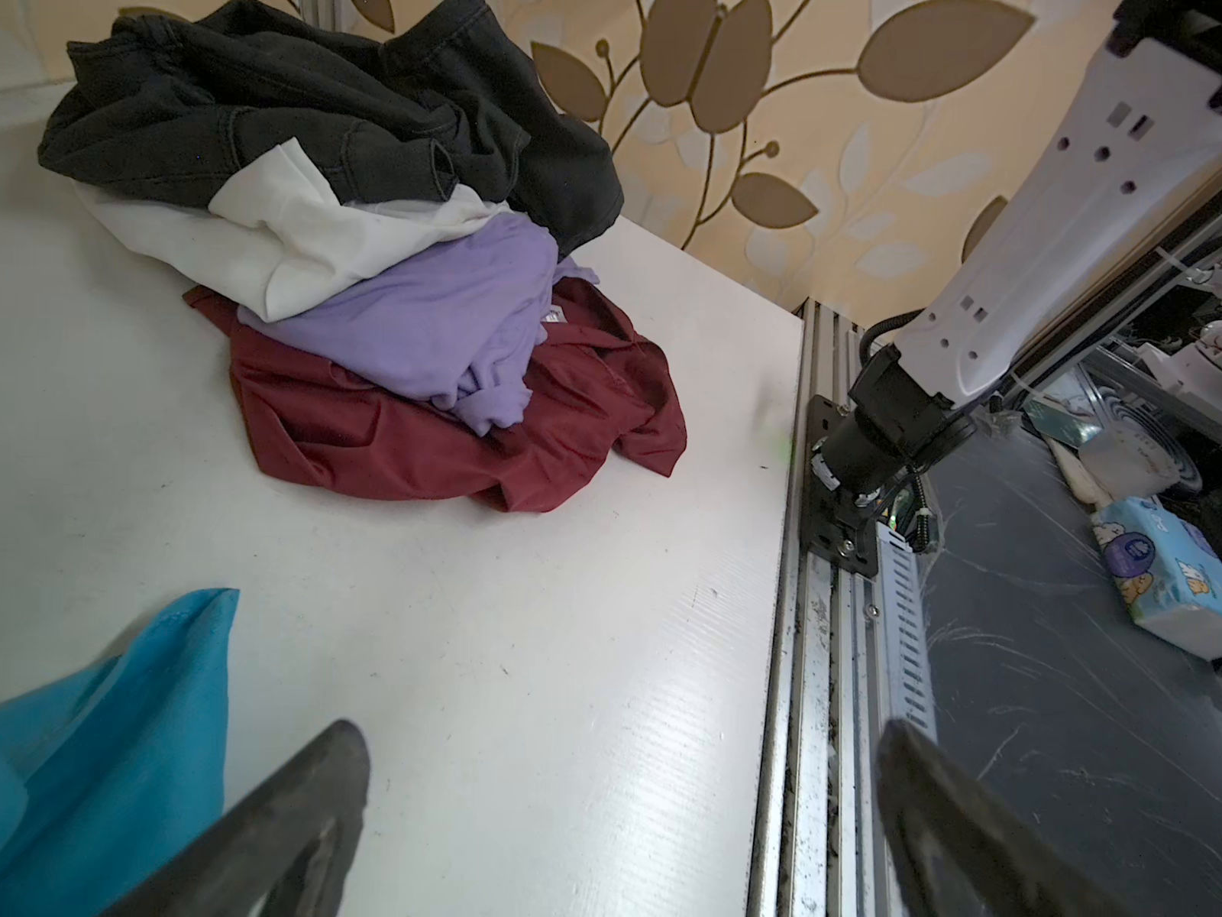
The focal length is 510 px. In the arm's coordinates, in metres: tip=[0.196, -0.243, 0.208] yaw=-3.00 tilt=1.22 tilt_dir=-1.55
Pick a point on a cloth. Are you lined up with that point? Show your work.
Cloth: pixel (99, 715)
Spot straight below the gripper: (478, 875)
Gap right in the image ≈ -0.165 m
Gap up in the image ≈ 0.045 m
Image right, in the arm's axes = (cos(yaw), sin(yaw)) = (cos(-3.00), sin(-3.00)) = (-0.990, -0.141)
Image up, in the arm's axes = (-sin(yaw), cos(yaw)) = (0.141, -0.990)
Move = gap right × image right + gap up × image up = -0.165 × (-0.990, -0.141) + 0.045 × (0.141, -0.990) = (0.170, -0.021) m
Goal = tip + move = (0.196, -0.243) + (0.170, -0.021) = (0.366, -0.264) m
Distance to move = √(0.170² + (-0.021)²) = 0.171 m
Lined up (within 0.02 m)? 0.171 ≥ 0.02, so no
